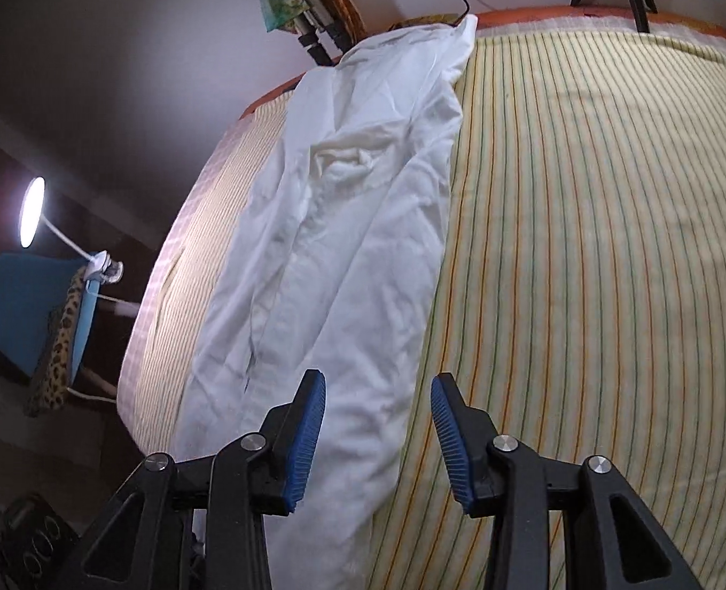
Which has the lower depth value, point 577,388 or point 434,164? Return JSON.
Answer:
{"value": "point 577,388"}
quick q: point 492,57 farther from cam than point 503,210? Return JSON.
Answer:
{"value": true}
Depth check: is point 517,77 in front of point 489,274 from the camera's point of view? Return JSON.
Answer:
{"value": false}
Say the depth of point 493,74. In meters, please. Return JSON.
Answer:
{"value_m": 0.226}
